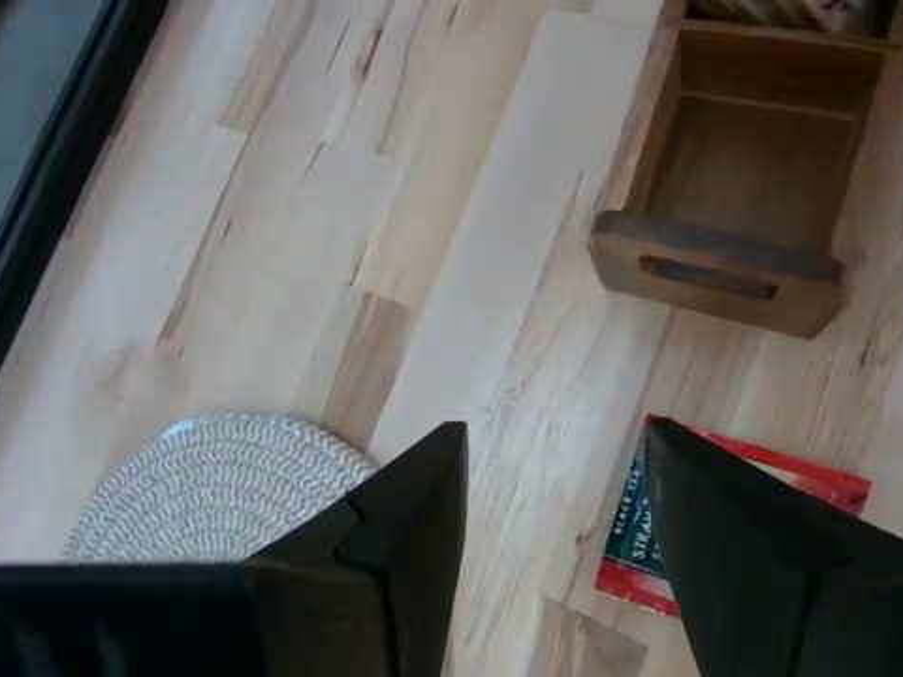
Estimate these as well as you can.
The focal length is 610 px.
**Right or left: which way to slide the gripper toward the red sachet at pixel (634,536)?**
Right

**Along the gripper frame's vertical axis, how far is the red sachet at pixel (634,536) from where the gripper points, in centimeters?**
Down by 8.3 cm

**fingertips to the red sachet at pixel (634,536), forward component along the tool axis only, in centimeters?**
Approx. 8.3 cm

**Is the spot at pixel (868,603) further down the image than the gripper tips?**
Yes

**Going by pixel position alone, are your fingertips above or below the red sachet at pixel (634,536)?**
Above

